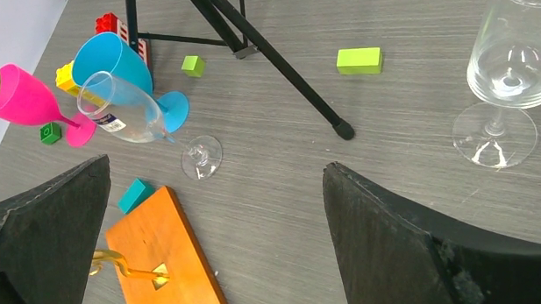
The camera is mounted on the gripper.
The depth of the blue cup @ (105, 53) is 51.9 centimeters.
To bring the tool in line with the label, nudge it left.
The along-axis distance from the fingertips to the small teal block @ (139, 191) works out to 19.1 centimeters.
